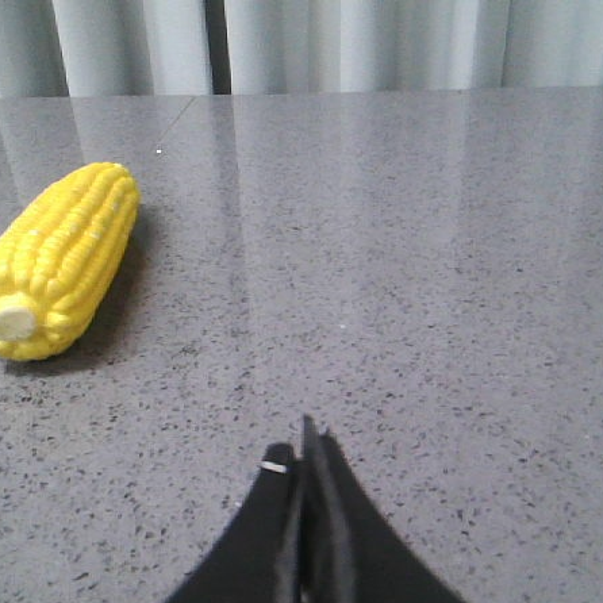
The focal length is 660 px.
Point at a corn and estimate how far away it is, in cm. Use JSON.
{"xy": [56, 258], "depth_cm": 26.0}
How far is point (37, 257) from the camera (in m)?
0.26
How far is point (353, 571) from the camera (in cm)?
7.5
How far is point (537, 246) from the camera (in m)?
0.36
